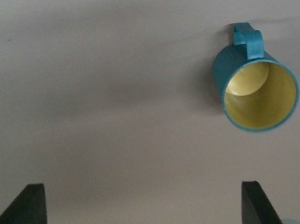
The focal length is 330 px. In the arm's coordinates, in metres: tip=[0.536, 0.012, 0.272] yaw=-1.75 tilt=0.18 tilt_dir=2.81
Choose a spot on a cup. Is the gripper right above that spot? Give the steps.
Cup: pixel (256, 87)
Where the gripper would land: (162, 49)
Offset right in the image ≈ 0.123 m
Offset up in the image ≈ -0.052 m
Image right, in the arm's axes = (cos(yaw), sin(yaw)) = (cos(-1.75), sin(-1.75)) = (-0.178, -0.984)
Image up, in the arm's axes = (-sin(yaw), cos(yaw)) = (0.984, -0.178)
Move = offset right · image right + offset up · image up = 0.123 · (-0.178, -0.984) + (-0.052) · (0.984, -0.178) = (-0.073, -0.112) m
New position = tip + move = (0.536, 0.012) + (-0.073, -0.112) = (0.463, -0.100) m
Length of the move = √((-0.073)² + (-0.112)²) = 0.134 m
Lined up (within 0.02 m)? 0.134 ≥ 0.02, so no
